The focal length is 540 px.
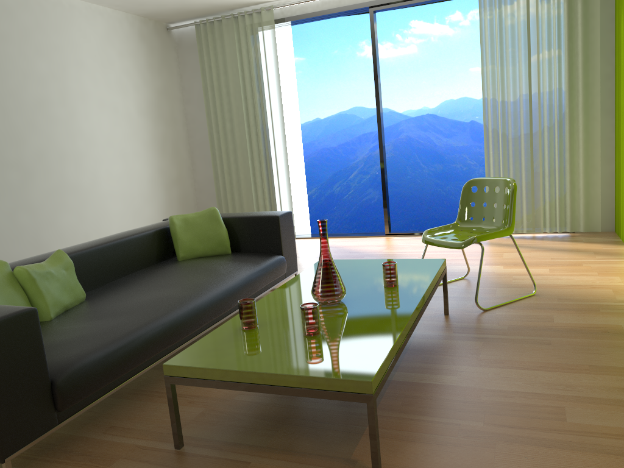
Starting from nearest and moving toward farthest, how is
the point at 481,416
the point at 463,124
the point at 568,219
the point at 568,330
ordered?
the point at 481,416
the point at 568,330
the point at 568,219
the point at 463,124

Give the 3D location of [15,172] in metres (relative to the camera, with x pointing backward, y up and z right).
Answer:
(-4.44, 0.51, -2.44)

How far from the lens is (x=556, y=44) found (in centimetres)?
491

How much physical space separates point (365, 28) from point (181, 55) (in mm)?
6127

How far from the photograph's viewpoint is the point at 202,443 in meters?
2.10

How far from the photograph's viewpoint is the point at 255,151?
6245mm

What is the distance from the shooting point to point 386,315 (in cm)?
232

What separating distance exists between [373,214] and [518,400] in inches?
398

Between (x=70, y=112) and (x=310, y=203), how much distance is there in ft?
24.3

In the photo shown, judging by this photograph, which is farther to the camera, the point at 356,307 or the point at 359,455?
the point at 356,307

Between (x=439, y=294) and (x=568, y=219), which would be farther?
(x=568, y=219)

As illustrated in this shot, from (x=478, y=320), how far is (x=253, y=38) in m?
4.25

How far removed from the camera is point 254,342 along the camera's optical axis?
215 cm

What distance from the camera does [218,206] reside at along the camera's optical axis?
658 centimetres

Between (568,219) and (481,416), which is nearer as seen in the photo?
(481,416)

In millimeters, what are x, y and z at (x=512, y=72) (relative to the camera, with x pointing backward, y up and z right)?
(-5106, 1523, 1897)

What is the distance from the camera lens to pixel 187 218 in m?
3.89

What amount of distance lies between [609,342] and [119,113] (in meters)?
4.86

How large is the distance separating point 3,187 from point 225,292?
2.46m

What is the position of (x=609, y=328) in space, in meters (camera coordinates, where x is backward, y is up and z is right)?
(-2.85, -0.50, 1.57)

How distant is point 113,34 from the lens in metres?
5.52

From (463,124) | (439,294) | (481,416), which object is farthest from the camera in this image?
(463,124)

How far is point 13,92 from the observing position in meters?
4.44
